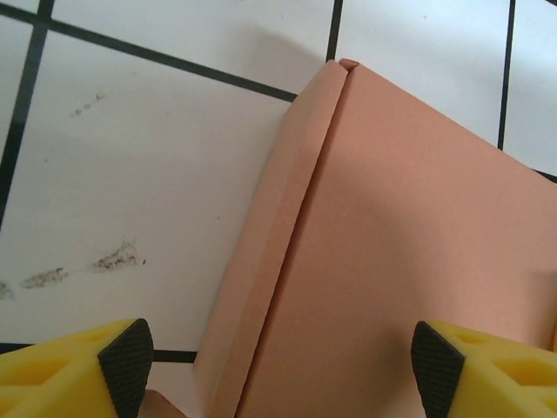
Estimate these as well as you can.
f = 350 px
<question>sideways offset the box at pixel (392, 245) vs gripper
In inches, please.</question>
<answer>right: 1.2 in</answer>
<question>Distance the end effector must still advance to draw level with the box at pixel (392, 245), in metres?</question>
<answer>about 0.015 m</answer>
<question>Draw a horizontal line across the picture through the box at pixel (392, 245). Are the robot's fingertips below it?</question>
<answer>yes</answer>
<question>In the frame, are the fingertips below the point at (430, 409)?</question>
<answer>no</answer>
